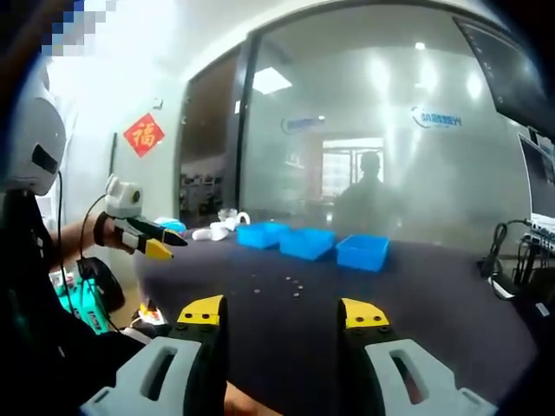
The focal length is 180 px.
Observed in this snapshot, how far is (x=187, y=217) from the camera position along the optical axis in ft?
5.191

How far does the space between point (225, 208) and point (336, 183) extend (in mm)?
688

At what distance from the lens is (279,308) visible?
24.9 centimetres

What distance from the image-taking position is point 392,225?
2.155ft

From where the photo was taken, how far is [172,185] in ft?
5.090

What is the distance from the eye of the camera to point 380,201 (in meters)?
0.678

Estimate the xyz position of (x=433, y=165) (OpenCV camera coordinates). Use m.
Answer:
(0.579, -0.190, 0.533)

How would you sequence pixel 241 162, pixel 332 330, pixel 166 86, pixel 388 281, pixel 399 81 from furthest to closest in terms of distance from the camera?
pixel 166 86 → pixel 241 162 → pixel 399 81 → pixel 388 281 → pixel 332 330

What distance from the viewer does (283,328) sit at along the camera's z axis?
20.1 centimetres

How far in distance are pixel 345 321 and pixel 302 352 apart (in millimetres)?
127

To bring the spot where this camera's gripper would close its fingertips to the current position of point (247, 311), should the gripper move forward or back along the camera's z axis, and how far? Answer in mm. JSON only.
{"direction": "forward", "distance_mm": 109}

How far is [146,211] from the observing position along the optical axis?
1.370 m

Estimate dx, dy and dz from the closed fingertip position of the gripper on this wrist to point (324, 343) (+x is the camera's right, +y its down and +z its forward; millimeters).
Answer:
(34, 97, 43)

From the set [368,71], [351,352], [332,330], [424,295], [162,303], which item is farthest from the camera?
[368,71]

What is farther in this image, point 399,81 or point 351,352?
point 399,81

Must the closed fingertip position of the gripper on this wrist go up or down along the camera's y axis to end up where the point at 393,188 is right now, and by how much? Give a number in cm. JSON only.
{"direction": "up", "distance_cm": 15.4}

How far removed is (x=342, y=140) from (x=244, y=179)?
0.613 meters

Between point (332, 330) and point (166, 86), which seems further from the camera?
point (166, 86)

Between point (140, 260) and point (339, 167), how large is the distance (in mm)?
804

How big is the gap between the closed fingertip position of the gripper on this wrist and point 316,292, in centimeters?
19.5

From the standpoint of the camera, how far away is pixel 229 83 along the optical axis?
44.65 inches

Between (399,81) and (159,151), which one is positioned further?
(159,151)

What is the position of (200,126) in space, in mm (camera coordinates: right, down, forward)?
(-748, -764, 1352)

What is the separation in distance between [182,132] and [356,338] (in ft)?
6.697

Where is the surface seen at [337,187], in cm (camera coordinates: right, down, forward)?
(22.5, -11.2, 77.4)

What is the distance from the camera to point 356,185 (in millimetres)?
726

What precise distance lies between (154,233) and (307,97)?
2.922 ft
